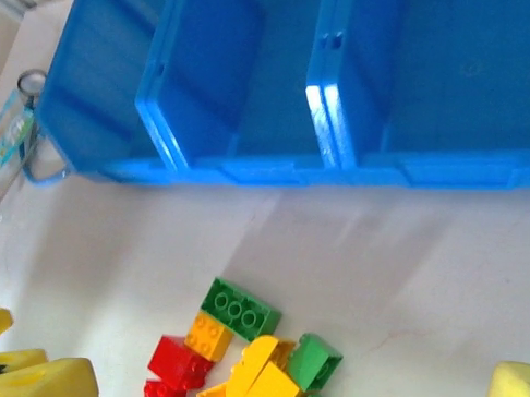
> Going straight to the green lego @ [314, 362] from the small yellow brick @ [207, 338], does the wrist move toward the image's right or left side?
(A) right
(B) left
A
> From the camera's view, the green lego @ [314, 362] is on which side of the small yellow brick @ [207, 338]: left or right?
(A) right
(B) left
A
